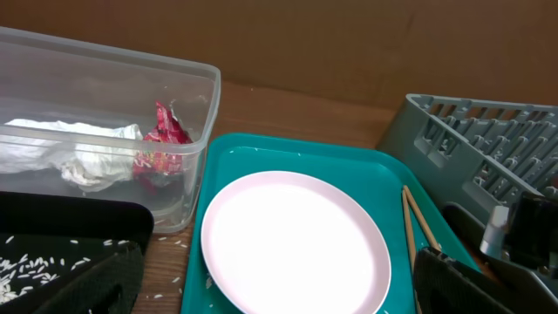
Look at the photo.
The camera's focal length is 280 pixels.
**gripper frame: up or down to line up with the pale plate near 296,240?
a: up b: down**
b

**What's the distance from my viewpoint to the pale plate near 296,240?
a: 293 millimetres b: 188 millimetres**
a

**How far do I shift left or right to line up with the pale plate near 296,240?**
right: 18 millimetres

